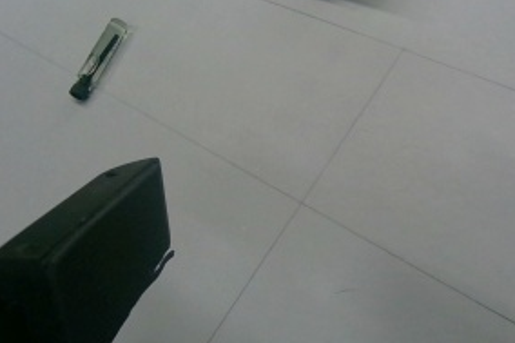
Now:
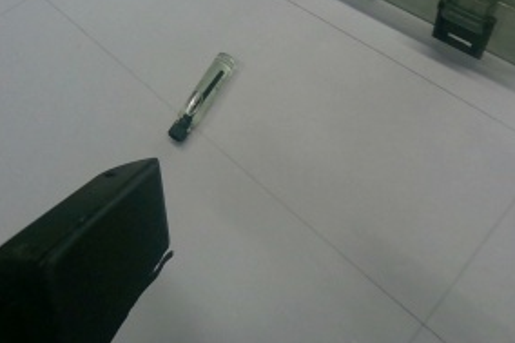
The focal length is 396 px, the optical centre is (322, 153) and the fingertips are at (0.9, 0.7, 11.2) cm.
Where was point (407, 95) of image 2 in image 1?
[281, 27]
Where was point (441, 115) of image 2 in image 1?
[311, 37]
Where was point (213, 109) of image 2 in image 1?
[111, 68]
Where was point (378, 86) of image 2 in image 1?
[256, 24]
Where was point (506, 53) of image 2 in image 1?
out of view
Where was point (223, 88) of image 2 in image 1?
[120, 49]
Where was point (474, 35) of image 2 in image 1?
out of view
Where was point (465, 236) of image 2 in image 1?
[334, 128]
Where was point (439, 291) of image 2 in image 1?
[315, 174]
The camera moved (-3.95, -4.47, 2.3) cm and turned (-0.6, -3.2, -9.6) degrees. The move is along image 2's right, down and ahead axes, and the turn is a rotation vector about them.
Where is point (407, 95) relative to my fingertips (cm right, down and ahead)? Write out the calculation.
Match in image 1: (281, 27)
Lens distortion: small
Corrected for the turn = (281, 27) rotated by (0.6, 3.2, 9.6) degrees = (325, 20)
Shift in x = 325 - 407 = -82 px
Pixels from centre = 325 - 322 = 3 px
Depth = (focal length · move right - pixels from centre · move ahead) / shift = (396 · (-3.95) - 3 · 2.3) / (-82) = (-1564.2 - 6.9) / (-82) = -1571.1 / (-82) = 19.2 cm
Right of the camera = (x - centre x) · depth / focal length = (407 - 322) · 19.2 / 396 = 4.1 cm
Down from the camera = (y - centre y) · depth / focal length = (95 - 153) · 19.2 / 396 = -2.8 cm
Offset = (right, down, depth) - fingertips = (4.1, -2.8, 19.2) - (0.9, 0.7, 11.2) = (3.2, -3.5, 8.0) cm
Would closing now pinch that exact spot? no
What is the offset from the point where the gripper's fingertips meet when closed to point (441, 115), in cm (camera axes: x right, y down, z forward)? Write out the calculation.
Match in image 1: (311, 37)
Lens distortion: small
Corrected for the turn = (311, 37) rotated by (0.6, 3.2, 9.6) degrees = (353, 34)
Shift in x = 353 - 441 = -88 px
Pixels from centre = 353 - 322 = 31 px
Depth = (focal length · move right - pixels from centre · move ahead) / shift = (396 · (-3.95) - 31 · 2.3) / (-88) = (-1564.2 - 71.3) / (-88) = -1635.5 / (-88) = 18.6 cm
Right of the camera = (x - centre x) · depth / focal length = (441 - 322) · 18.6 / 396 = 5.6 cm
Down from the camera = (y - centre y) · depth / focal length = (115 - 153) · 18.6 / 396 = -1.8 cm
Offset = (right, down, depth) - fingertips = (5.6, -1.8, 18.6) - (0.9, 0.7, 11.2) = (4.7, -2.5, 7.4) cm
Would closing now pinch that exact spot? no
